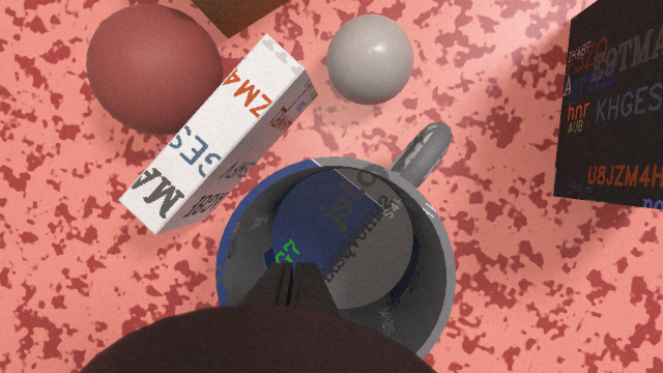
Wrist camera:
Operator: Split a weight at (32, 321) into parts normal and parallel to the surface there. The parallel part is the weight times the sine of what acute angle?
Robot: 0°
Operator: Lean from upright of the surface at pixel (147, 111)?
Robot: 41°
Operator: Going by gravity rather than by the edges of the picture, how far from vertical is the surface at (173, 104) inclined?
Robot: 39°
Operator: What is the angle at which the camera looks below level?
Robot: 86°
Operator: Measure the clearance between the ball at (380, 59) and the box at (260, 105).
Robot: 8 mm
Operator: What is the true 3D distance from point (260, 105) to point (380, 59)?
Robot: 54 mm
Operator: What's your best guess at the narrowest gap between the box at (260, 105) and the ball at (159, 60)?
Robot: 7 mm
